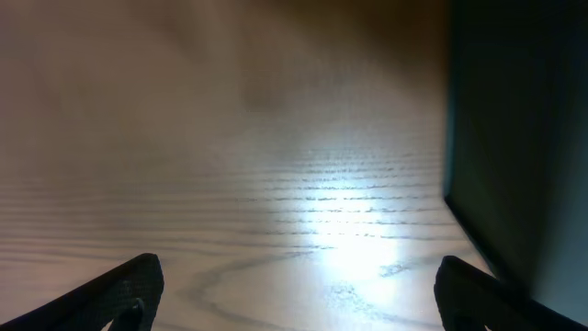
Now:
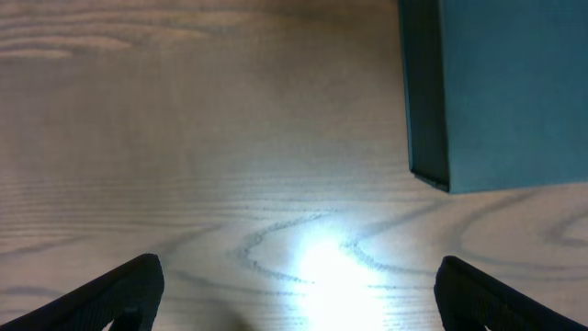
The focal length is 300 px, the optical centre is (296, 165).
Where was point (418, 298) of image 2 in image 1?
out of view
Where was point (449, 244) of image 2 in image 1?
hidden
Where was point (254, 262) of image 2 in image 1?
[213, 304]
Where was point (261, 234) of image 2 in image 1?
[217, 273]
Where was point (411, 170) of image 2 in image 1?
[444, 196]
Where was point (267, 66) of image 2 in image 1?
[201, 20]
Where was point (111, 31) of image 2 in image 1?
out of view
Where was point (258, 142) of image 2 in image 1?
[200, 150]
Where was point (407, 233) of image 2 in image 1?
[428, 281]
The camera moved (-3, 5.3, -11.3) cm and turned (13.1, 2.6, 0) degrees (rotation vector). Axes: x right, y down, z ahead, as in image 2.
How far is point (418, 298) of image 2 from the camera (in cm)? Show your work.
Same point in image 1: out of view, so can't triangulate
Depth ~ 29.9 cm
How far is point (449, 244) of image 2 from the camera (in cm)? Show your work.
Same point in image 1: hidden, so can't triangulate
Depth ~ 29.0 cm
